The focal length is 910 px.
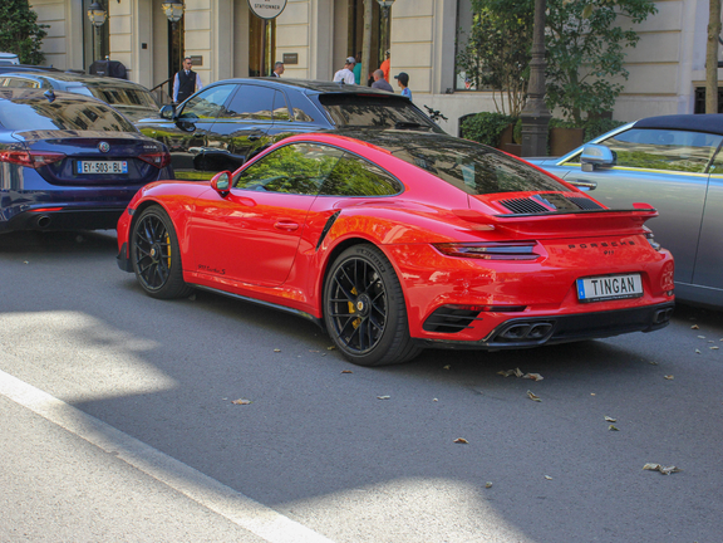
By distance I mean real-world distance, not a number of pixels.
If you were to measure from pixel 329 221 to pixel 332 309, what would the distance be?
53 cm

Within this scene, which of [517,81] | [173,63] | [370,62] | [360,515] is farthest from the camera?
[173,63]

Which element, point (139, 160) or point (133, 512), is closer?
point (133, 512)

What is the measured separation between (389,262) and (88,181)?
4.62 metres

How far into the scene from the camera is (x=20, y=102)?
30.4ft

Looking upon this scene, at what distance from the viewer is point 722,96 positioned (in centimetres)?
1601

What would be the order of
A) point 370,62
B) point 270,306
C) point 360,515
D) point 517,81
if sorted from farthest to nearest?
point 370,62
point 517,81
point 270,306
point 360,515

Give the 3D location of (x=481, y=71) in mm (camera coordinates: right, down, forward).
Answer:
(2422, -4045, 18372)

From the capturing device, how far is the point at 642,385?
5.09 m

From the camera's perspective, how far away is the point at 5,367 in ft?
16.8

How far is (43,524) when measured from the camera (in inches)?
126

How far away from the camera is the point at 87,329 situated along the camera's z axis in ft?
20.0

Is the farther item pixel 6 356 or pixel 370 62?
pixel 370 62

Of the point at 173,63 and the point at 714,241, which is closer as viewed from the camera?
the point at 714,241

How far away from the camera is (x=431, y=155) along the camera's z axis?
5.62 meters

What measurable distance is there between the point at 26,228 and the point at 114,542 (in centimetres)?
607

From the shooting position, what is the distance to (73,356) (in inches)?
213

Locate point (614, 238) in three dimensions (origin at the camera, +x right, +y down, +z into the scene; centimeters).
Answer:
(143, -19, 511)

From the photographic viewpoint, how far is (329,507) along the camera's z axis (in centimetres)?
337

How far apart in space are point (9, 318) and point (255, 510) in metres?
3.70

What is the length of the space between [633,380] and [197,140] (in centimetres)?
692

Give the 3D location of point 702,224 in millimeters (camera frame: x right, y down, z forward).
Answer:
(2439, -337, 6483)

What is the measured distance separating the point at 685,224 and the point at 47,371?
4450 mm
